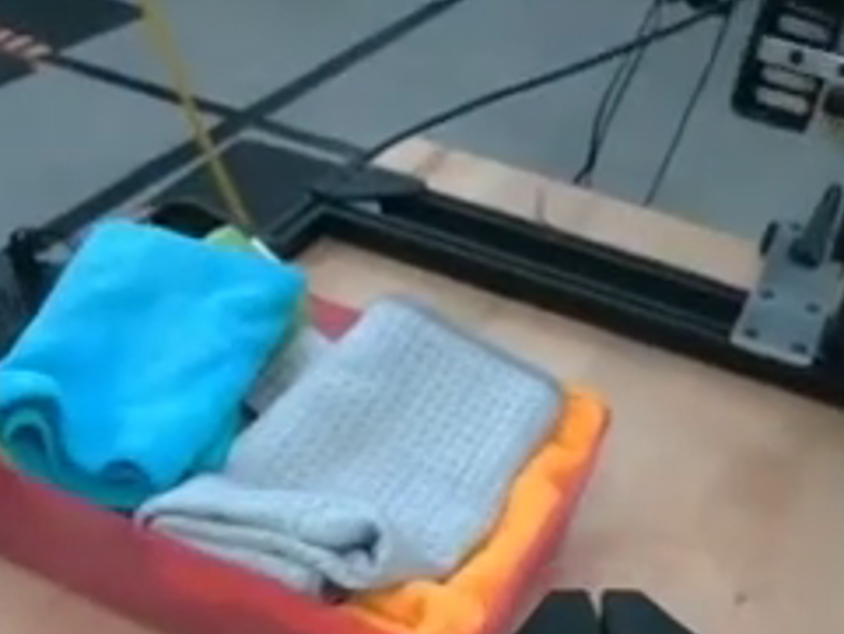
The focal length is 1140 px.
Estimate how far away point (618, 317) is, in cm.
72.1
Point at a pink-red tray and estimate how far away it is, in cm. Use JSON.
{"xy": [190, 569], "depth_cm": 44.8}
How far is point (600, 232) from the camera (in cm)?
82.6
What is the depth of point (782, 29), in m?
0.465
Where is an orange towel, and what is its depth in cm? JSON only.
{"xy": [541, 495], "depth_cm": 50.0}
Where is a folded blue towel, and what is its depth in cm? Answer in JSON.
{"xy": [145, 355], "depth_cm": 49.5}
